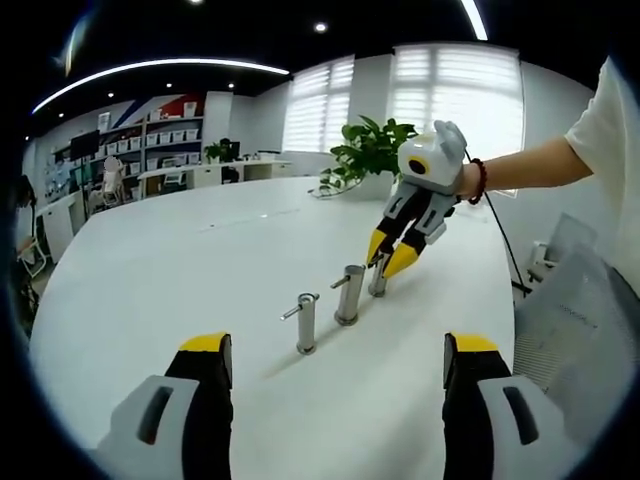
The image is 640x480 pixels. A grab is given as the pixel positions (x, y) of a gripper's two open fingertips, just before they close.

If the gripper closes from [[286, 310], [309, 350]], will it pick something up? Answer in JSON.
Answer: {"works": true}

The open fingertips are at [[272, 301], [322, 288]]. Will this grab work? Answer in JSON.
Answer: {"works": false, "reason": "misses"}

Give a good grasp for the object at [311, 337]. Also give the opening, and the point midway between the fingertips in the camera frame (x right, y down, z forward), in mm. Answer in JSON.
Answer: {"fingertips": [[285, 321], [324, 331]], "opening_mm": 35, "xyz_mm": [-25, 69, 166]}

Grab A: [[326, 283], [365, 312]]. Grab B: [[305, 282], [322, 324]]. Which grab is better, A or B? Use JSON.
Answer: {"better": "A", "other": "blocked"}

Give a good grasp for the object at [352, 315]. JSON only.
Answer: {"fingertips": [[328, 281], [365, 312]]}

